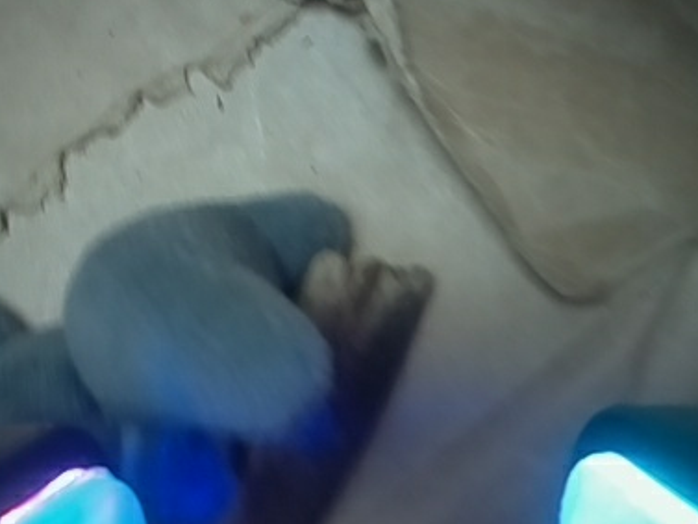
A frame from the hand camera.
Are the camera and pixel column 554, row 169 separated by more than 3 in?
Yes
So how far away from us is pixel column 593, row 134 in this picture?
About 4.6 in
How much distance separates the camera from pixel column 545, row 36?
About 4.6 in
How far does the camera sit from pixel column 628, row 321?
About 4.6 in
